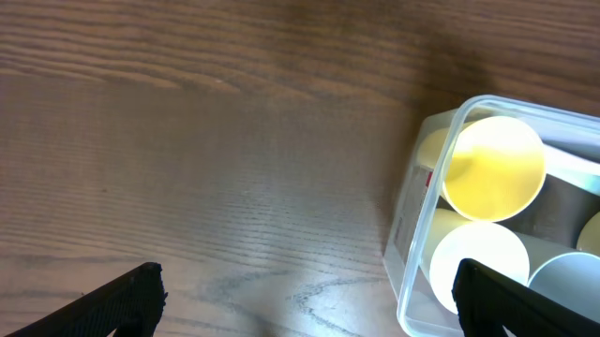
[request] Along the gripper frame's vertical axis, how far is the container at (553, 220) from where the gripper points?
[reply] down: 11.4 centimeters
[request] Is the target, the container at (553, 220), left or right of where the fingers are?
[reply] right
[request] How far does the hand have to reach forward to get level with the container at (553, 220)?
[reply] about 18.9 centimeters
